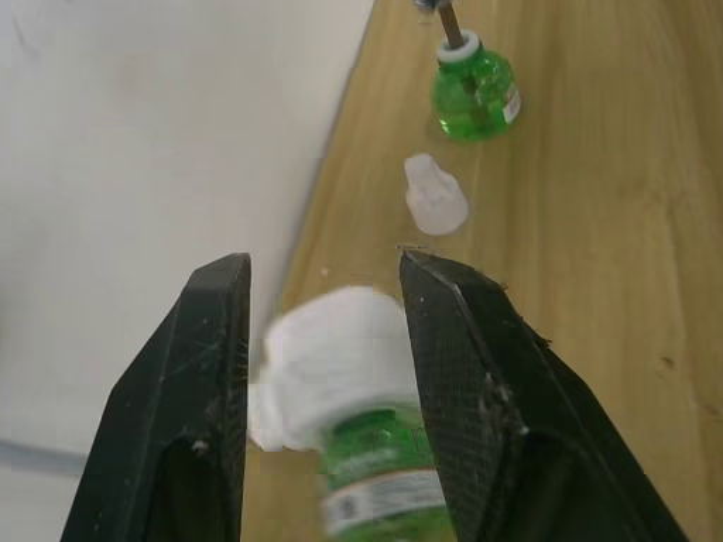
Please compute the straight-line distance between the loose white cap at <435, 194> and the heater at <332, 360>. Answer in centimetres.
10.9 centimetres
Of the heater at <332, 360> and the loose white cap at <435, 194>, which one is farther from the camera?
The loose white cap
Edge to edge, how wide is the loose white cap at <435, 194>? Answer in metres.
0.027 metres
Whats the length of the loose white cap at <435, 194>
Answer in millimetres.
44 millimetres
